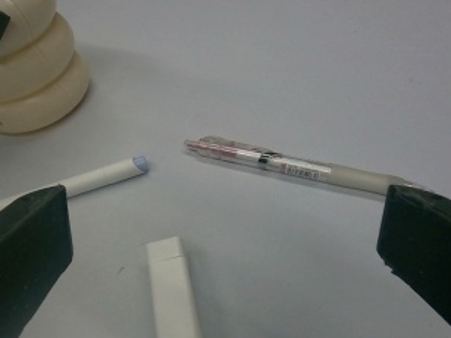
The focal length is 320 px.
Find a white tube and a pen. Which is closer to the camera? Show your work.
White tube: pixel (177, 326), depth ≈ 13.7 cm
Pen: pixel (213, 147), depth ≈ 21.3 cm
Depths: 13.7 < 21.3
Closer: white tube
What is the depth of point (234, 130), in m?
0.229
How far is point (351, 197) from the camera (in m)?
0.183
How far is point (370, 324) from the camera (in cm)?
14.4
